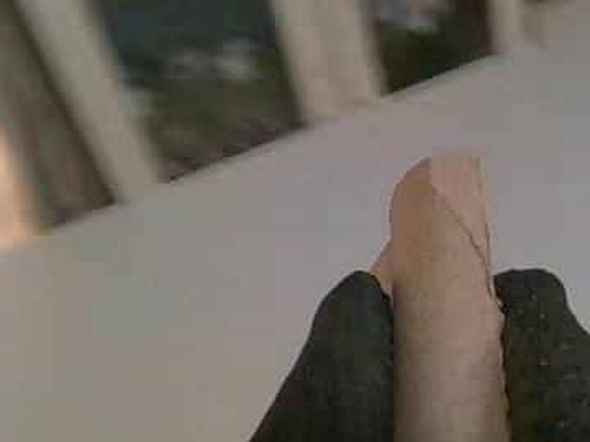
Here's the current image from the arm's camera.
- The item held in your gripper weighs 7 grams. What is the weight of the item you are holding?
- The item I am holding weighs 7 grams.
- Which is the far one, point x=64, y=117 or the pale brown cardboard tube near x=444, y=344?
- point x=64, y=117
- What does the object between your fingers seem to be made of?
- Brown cardboard
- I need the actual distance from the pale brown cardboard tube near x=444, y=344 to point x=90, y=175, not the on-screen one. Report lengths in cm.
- 101.6 cm
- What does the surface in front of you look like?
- It is a plain, smooth, whitish surface.
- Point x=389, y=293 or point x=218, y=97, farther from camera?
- point x=218, y=97
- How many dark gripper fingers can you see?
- Two dark gripper fingers are visible.
